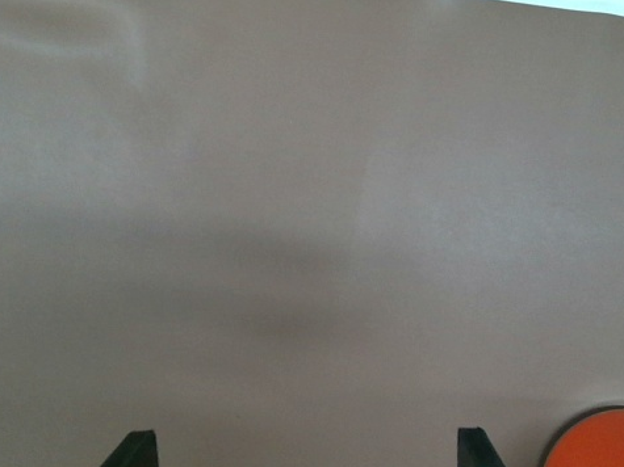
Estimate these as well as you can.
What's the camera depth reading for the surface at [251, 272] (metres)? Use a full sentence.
In camera coordinates, the surface at [251, 272] has a depth of 0.594 m.
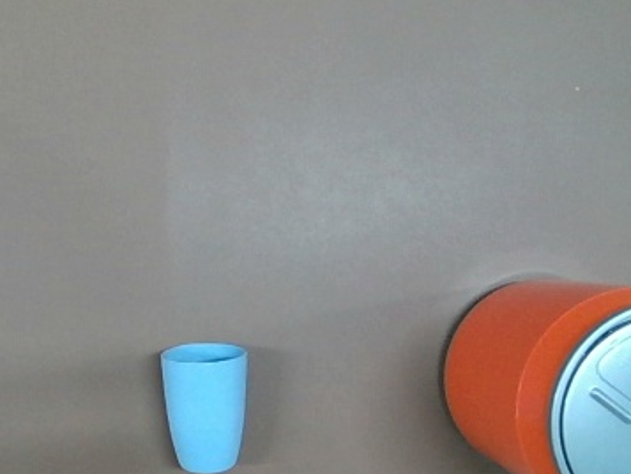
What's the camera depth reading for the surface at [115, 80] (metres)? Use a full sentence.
In camera coordinates, the surface at [115, 80] has a depth of 0.639 m.
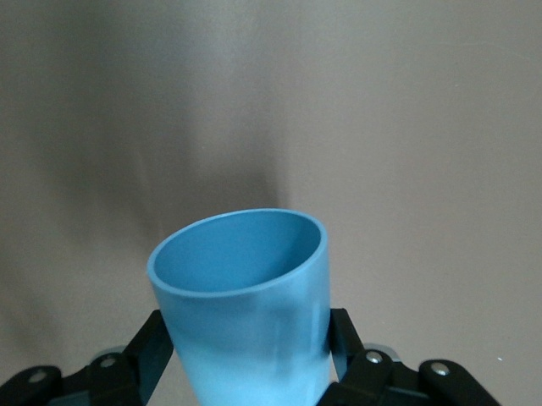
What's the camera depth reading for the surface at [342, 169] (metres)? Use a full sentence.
In camera coordinates, the surface at [342, 169] has a depth of 0.228 m.
